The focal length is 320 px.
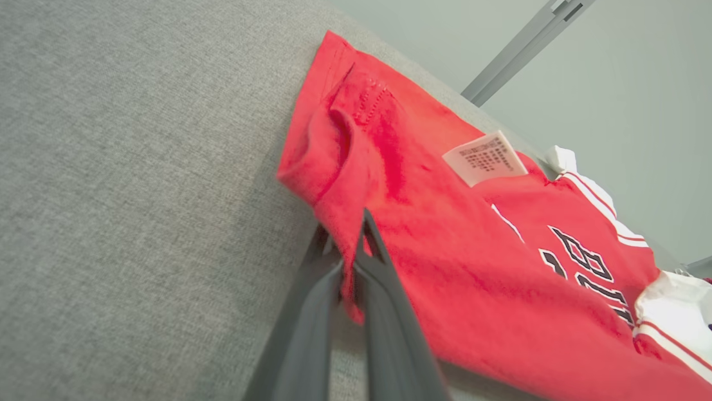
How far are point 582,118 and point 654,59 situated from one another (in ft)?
0.497

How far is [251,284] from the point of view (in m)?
0.117

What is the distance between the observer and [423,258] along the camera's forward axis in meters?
0.141

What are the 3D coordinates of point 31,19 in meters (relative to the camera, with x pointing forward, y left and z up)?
(0.123, 0.145, 0.081)

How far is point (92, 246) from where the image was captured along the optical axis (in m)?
0.096

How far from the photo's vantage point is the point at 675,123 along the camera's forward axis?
0.665m

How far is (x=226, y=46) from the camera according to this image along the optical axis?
177 millimetres

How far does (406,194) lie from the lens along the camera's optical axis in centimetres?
16.3

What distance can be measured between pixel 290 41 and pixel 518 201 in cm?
20.6

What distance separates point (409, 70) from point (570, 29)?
1.526 feet

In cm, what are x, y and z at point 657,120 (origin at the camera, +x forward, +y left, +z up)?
(66.6, -63.9, 16.9)

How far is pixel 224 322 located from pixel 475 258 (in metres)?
0.113

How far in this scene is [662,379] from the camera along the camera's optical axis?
0.179 m

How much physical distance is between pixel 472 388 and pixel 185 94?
19.1cm

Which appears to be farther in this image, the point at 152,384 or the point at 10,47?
the point at 10,47

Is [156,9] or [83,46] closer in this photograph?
[83,46]

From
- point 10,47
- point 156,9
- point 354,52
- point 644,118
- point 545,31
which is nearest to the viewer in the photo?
point 10,47

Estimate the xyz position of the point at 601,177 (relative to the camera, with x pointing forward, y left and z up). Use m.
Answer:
(0.791, -0.609, 0.058)

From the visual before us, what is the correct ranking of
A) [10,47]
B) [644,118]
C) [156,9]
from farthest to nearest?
1. [644,118]
2. [156,9]
3. [10,47]

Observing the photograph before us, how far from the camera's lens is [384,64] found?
25.8 cm

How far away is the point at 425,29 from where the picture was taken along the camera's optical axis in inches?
23.18

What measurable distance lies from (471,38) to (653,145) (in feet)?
1.638

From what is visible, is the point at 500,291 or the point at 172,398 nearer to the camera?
the point at 172,398
